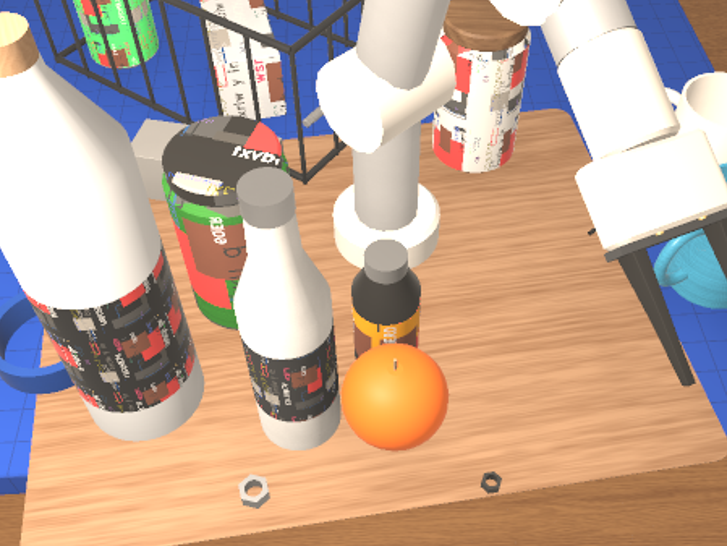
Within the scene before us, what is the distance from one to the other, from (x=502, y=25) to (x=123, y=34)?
410 mm

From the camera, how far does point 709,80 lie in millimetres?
716

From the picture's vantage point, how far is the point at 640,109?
19.56 inches

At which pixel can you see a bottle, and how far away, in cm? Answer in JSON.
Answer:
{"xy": [285, 318], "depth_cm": 48.2}

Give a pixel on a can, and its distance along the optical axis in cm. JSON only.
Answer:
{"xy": [112, 4], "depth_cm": 84.0}

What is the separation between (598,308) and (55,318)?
415 mm

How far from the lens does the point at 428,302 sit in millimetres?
680

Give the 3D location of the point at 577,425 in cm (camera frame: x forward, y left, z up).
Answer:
(60.1, -15.7, -11.2)

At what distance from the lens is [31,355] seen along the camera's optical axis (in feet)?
2.147

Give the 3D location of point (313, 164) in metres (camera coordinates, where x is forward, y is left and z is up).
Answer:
(0.794, 0.048, 0.103)

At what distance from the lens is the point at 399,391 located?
0.544 metres

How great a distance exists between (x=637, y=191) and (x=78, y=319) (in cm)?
34.3

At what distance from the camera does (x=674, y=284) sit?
658 mm

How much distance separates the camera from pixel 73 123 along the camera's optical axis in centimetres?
42.3

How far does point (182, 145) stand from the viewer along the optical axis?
22.91 inches

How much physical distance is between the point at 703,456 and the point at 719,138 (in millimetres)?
261

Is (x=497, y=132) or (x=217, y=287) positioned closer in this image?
(x=217, y=287)
